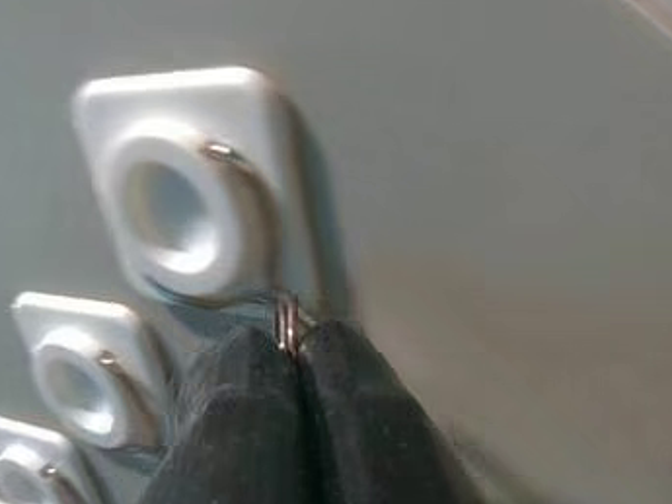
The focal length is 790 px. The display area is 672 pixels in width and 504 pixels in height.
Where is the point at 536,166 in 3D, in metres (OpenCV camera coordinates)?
(0.024, -0.010, 0.100)

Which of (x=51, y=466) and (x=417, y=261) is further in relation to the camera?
(x=51, y=466)

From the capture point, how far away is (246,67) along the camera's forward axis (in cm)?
11.5

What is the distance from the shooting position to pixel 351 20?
0.105 m

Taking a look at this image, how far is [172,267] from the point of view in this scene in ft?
0.436

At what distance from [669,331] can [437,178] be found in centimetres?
3.4

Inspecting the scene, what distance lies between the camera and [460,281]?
4.45 inches

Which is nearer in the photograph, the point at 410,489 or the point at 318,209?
the point at 410,489

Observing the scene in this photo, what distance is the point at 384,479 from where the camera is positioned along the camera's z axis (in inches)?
2.62

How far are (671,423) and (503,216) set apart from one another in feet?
0.113

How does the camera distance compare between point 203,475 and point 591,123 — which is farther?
point 591,123

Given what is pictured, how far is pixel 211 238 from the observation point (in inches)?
5.00

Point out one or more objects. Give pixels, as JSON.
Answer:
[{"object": "thin ring", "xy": [285, 316]}]

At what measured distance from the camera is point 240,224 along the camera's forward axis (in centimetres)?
12.1

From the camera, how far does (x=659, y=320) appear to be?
0.101 meters

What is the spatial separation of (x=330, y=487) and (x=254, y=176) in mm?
62

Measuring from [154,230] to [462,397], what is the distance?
5.8cm

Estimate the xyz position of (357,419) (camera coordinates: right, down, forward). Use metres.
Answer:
(0.002, 0.015, 0.073)
